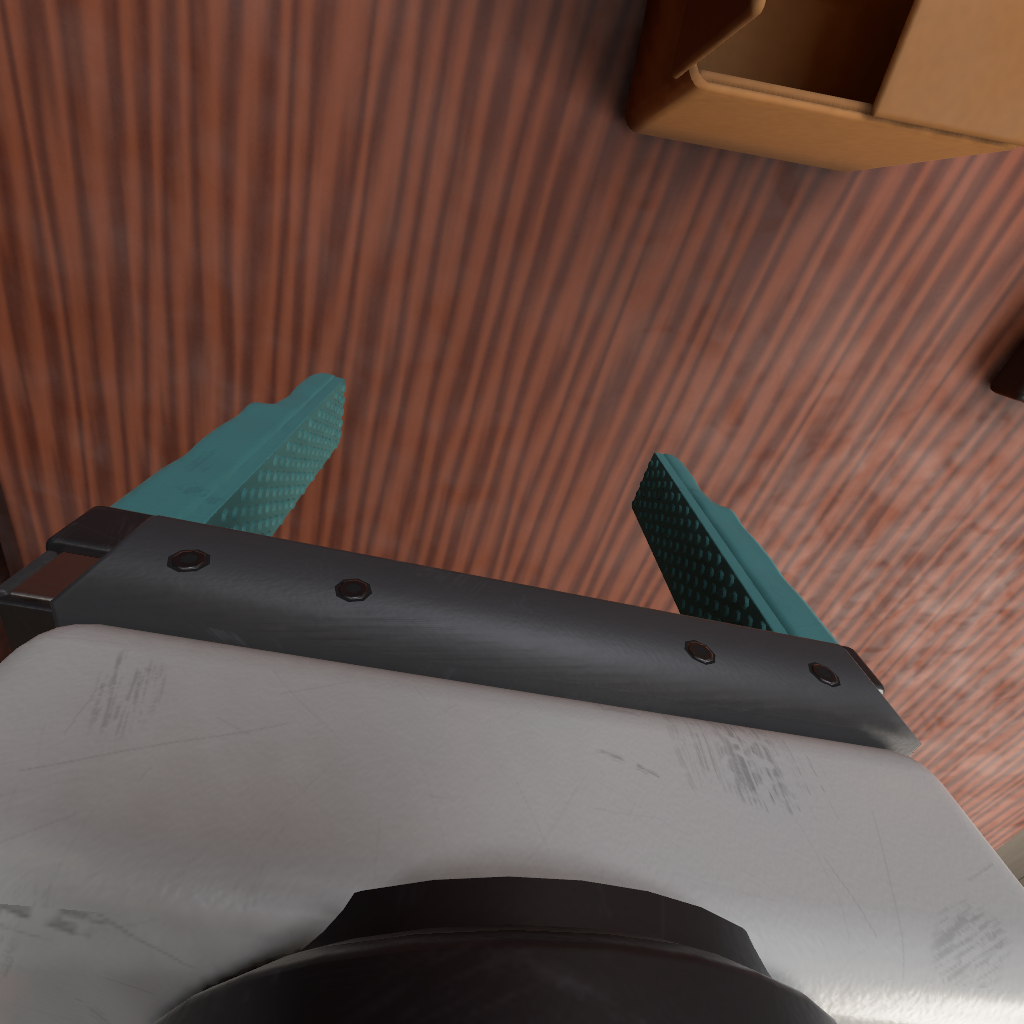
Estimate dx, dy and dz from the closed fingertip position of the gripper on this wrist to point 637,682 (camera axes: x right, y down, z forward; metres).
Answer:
(0.021, 0.046, -0.118)

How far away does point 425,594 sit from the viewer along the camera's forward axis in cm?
7.1

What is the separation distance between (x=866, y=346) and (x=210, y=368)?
476mm

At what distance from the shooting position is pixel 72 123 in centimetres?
29.5

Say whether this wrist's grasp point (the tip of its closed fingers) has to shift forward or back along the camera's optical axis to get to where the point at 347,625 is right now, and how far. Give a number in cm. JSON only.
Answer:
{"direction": "back", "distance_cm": 12.2}

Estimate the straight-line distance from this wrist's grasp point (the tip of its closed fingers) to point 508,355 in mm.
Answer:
203

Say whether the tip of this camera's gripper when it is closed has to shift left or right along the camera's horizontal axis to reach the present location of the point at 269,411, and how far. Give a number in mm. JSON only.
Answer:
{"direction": "left", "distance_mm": 58}

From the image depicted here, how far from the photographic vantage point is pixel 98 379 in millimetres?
369

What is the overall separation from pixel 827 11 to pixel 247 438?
38.0 centimetres

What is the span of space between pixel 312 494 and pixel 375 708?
0.40m

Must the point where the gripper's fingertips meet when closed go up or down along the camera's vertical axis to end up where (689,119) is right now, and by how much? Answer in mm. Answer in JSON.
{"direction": "up", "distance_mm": 168}

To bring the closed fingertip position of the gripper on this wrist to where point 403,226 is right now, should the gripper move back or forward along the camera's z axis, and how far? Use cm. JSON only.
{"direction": "forward", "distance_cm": 14.0}

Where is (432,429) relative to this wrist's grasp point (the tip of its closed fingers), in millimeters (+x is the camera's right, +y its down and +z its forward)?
(-57, -40, 209)

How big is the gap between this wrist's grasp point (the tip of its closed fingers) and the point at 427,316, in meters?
0.21

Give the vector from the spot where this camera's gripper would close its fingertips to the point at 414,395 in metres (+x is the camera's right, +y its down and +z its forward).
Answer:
(-0.068, -0.064, 0.196)

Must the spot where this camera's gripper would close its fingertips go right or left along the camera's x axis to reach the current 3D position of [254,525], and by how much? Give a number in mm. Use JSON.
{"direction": "left", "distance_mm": 52}

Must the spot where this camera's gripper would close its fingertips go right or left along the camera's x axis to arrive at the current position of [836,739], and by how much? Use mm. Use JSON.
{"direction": "right", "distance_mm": 49}

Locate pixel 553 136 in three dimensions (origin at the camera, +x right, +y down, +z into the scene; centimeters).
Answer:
(2.5, -22.4, 30.3)

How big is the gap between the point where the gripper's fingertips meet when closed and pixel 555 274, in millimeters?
210

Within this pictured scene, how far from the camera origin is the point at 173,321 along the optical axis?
35.0 cm
